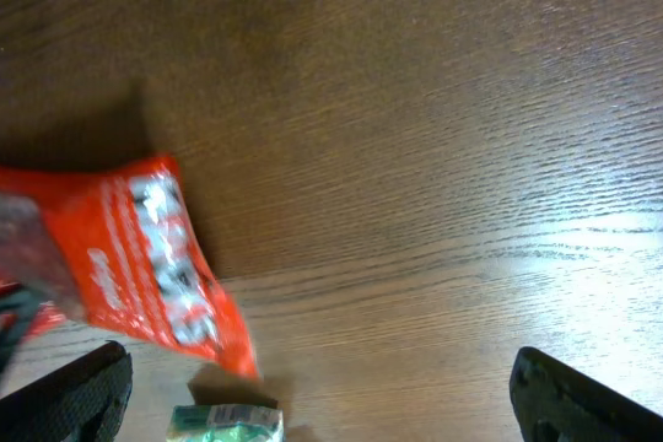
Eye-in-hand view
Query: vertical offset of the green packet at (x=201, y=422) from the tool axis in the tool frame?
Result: Move the gripper 15.4 centimeters down.
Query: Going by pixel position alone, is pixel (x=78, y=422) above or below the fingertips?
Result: Pixel (x=78, y=422) appears below the fingertips in the frame.
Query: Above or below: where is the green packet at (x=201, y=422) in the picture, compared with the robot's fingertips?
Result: The green packet at (x=201, y=422) appears below the robot's fingertips in the picture.
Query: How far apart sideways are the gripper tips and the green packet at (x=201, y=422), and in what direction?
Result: Best guess: 7.6 centimeters to the left.
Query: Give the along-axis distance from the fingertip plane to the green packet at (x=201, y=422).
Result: I'd say 10.5 centimeters.
